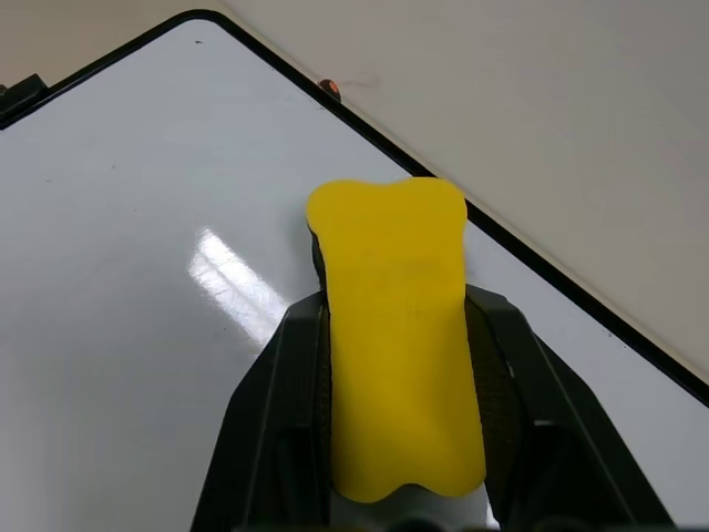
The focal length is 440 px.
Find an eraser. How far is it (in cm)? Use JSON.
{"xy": [397, 334], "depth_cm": 8.8}
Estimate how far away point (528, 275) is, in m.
0.117
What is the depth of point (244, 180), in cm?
13.7
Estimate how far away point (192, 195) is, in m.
0.135
